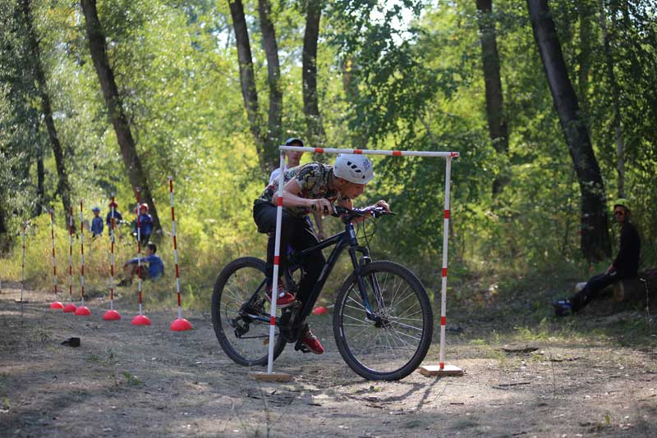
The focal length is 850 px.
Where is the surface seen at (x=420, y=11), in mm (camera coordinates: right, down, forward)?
(1585, -3590, 14750)

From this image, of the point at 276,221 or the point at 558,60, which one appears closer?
the point at 276,221

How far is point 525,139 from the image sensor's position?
21.2 metres

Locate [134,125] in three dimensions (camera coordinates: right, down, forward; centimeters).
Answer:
(-576, -279, 2527)

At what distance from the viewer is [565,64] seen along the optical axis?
14.5 meters

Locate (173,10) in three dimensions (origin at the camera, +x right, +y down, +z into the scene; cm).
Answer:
(-472, -637, 2598)

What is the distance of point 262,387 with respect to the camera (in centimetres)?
670

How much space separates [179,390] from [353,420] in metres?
1.35

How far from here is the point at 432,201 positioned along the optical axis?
49.0 feet

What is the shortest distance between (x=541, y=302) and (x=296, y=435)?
8479 mm

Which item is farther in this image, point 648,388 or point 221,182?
point 221,182

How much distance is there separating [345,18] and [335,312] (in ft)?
29.7

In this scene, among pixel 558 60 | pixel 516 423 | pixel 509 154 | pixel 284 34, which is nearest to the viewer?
pixel 516 423

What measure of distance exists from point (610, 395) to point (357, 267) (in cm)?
221

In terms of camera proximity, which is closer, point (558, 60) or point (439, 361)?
point (439, 361)

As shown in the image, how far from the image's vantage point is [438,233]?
1503cm

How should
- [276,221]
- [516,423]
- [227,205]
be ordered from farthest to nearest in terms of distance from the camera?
1. [227,205]
2. [276,221]
3. [516,423]

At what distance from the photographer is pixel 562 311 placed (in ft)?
38.4

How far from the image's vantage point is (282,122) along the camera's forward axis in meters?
19.1

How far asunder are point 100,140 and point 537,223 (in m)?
23.7

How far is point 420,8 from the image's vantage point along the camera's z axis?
1474 centimetres

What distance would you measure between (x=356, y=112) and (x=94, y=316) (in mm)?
5753

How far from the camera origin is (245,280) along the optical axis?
8.23 m
